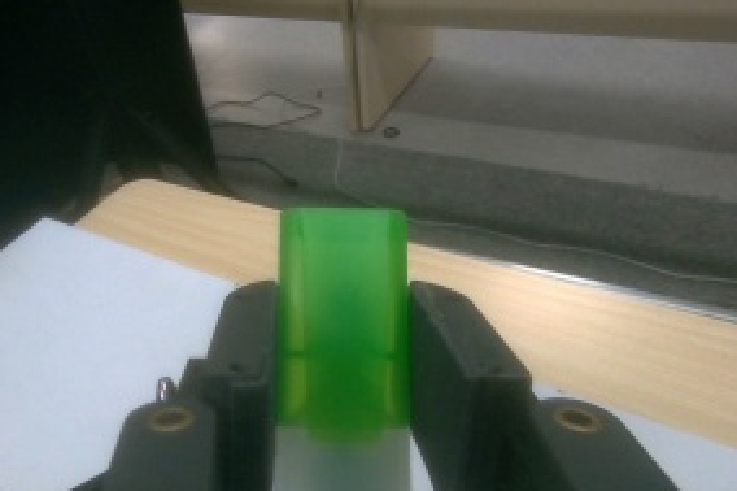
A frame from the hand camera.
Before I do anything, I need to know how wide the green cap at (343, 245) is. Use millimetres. approx. 20 millimetres
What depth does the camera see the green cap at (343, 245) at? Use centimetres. approx. 8.7 centimetres
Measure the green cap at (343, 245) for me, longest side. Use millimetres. approx. 35 millimetres
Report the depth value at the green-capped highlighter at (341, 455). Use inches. approx. 3.3 inches
